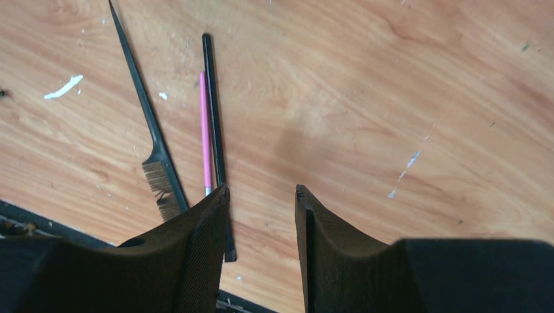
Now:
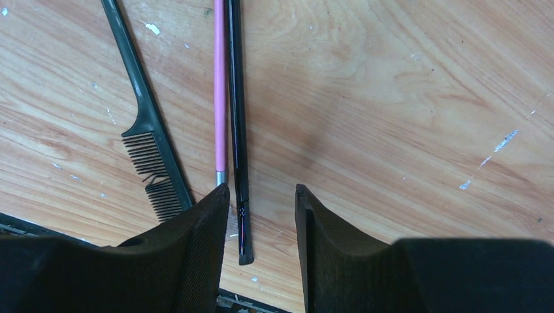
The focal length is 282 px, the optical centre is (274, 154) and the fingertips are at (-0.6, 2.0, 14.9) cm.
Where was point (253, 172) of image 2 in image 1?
[231, 187]
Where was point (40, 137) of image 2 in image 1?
[90, 167]
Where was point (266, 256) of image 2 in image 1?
[246, 256]
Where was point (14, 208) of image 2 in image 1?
[67, 219]
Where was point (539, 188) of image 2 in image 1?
[451, 195]
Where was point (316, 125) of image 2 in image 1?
[272, 153]
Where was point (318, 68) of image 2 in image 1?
[269, 114]
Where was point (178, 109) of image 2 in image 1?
[178, 145]
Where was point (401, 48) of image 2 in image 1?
[322, 99]
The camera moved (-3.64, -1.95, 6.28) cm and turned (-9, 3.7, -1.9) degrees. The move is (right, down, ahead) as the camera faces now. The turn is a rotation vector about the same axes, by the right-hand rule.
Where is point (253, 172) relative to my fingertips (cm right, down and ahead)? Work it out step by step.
Same point in image 1: (231, 187)
Lens distortion: small
Without the rotation = (231, 187) rotated by (9, -3.7, 1.9) degrees = (212, 141)
Disparity in x = 212 − 253 = -41 px
Pixels from centre = 212 − 274 = -62 px
Depth = (focal length × move right − pixels from centre × move ahead) / disparity = (282 × (-3.64) − (-62) × 6.28) / (-41) = (-1026.48 − (-389.36)) / (-41) = -637.12 / (-41) = 15.5 cm
Right of the camera = (x − centre x) × depth / focal length = (253 − 274) × 15.5 / 282 = -1.2 cm
Down from the camera = (y − centre y) × depth / focal length = (172 − 154) × 15.5 / 282 = 1.0 cm
From the fingertips = (right, down, depth) − fingertips = (-1.2, 1.0, 15.5) − (-0.6, 2.0, 14.9) = (-0.6, -1.0, 0.6) cm
Is that point where the fingertips would close? maybe
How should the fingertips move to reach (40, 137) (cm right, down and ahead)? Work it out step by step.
Same point in image 1: (90, 167)
Lens distortion: small
Without the rotation = (90, 167) rotated by (9, -3.7, 1.9) degrees = (62, 115)
Disparity in x = 62 − 40 = 22 px
Pixels from centre = 62 − 274 = -212 px
Depth = (focal length × move right − pixels from centre × move ahead) / disparity = (282 × (-3.64) − (-212) × 6.28) / 22 = (-1026.48 − (-1331.36)) / 22 = 304.88 / 22 = 13.9 cm
Right of the camera = (x − centre x) × depth / focal length = (40 − 274) × 13.9 / 282 = -11.5 cm
Down from the camera = (y − centre y) × depth / focal length = (137 − 154) × 13.9 / 282 = -0.8 cm
From the fingertips = (right, down, depth) − fingertips = (-11.5, -0.8, 13.9) − (-0.6, 2.0, 14.9) = (-10.9, -2.8, -1.0) cm
Is that point where the fingertips would close? no
